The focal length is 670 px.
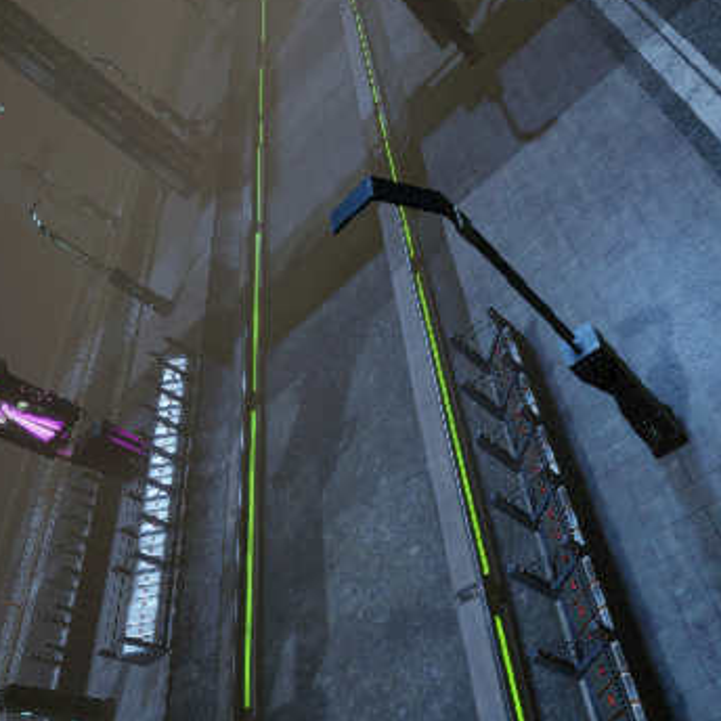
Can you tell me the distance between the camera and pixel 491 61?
63.2 feet

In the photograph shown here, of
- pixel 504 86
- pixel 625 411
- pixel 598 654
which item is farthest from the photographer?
pixel 504 86

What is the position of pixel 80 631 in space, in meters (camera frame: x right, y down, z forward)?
(-7.77, 7.72, 18.86)

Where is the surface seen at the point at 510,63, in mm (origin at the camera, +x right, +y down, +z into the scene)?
(3994, -7436, 18425)

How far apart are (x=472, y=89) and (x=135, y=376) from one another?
16672 mm

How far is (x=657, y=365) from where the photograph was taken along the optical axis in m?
9.93

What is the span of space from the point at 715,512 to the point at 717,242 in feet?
15.0

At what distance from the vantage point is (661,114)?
13005 millimetres

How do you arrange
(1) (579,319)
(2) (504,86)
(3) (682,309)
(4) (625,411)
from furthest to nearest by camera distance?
(2) (504,86) → (1) (579,319) → (3) (682,309) → (4) (625,411)

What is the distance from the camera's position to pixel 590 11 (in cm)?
1687

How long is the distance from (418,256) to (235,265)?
11585mm

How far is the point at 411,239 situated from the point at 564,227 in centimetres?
655

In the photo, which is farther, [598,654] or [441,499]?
[441,499]

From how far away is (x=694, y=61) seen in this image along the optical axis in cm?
1310

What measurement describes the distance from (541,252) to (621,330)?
3117 mm

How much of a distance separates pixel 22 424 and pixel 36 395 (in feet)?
3.95

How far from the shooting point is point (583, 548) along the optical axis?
26.7 ft

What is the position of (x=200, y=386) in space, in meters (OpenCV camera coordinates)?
(-5.09, 1.05, 22.85)

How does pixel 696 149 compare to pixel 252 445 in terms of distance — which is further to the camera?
pixel 252 445

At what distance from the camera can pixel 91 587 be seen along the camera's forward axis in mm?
19986

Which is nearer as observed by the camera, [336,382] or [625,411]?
[625,411]

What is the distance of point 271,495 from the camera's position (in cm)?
1820

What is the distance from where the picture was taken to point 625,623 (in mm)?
7767
